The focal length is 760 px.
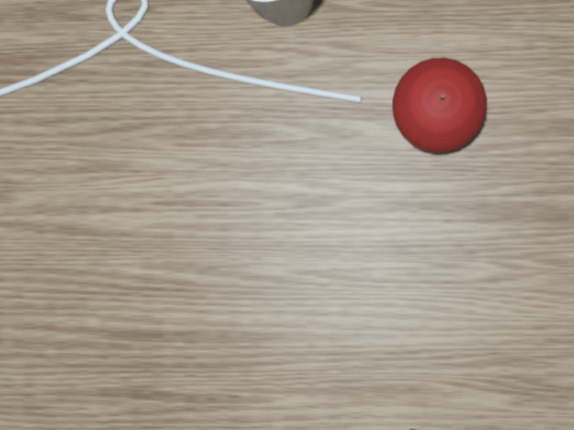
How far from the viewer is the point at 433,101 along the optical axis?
56.8 centimetres

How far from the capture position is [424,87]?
1.874ft

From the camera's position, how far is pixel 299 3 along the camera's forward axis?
0.590 m

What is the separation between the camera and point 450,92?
0.567 m

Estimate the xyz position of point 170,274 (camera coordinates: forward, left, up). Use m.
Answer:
(0.665, 0.100, -0.052)

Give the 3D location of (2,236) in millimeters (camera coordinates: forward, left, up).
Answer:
(686, 248, -19)

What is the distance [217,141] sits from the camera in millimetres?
661

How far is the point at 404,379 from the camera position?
637mm

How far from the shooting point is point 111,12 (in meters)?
0.670

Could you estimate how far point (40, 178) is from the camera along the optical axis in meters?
0.682

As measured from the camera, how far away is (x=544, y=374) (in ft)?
2.038

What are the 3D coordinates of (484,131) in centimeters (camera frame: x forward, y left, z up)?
(63.0, -16.5, 7.0)
